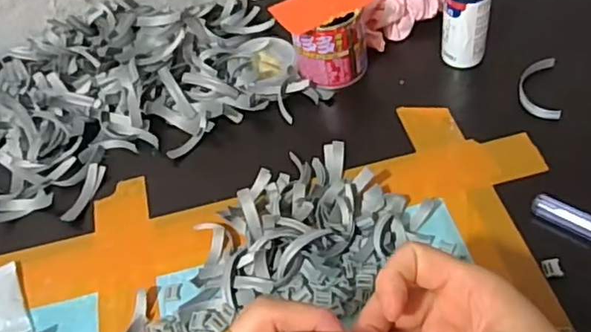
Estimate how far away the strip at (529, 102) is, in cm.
52.4
